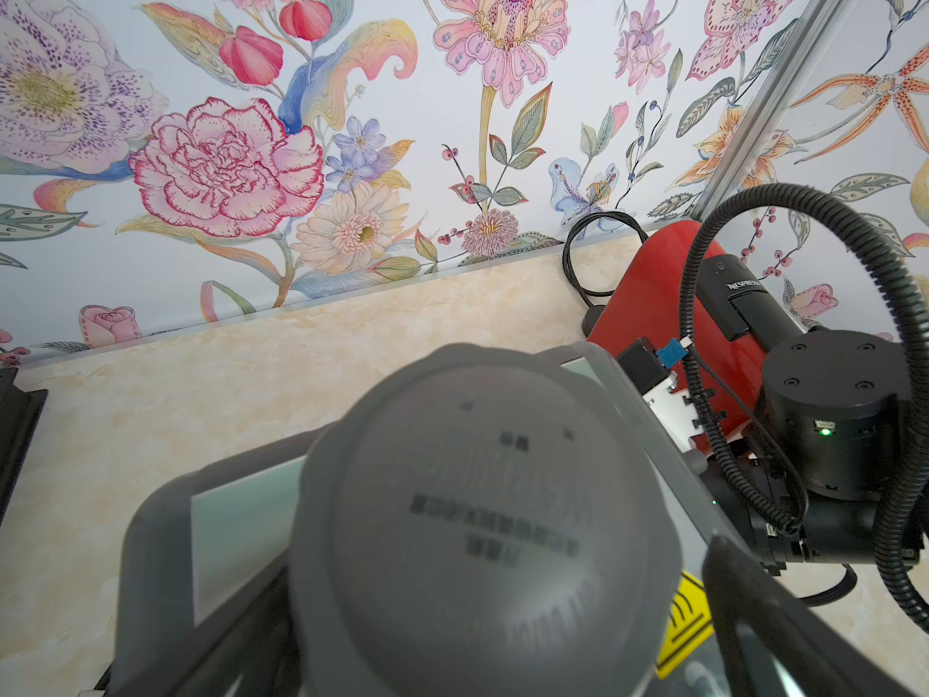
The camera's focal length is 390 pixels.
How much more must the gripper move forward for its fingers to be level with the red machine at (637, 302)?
~0.293 m
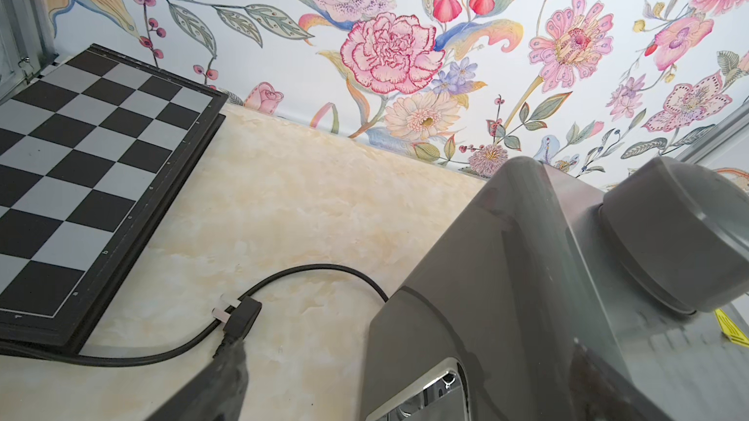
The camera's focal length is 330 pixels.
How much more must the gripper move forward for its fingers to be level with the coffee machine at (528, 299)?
~0.045 m
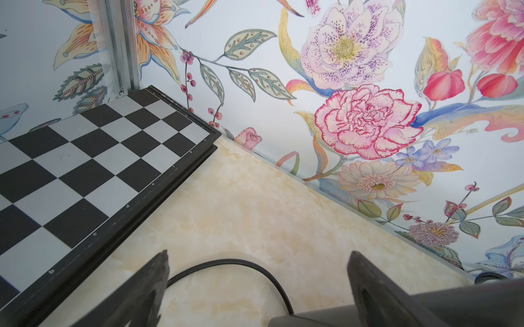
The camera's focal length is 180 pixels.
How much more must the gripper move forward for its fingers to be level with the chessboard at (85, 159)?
~0.134 m
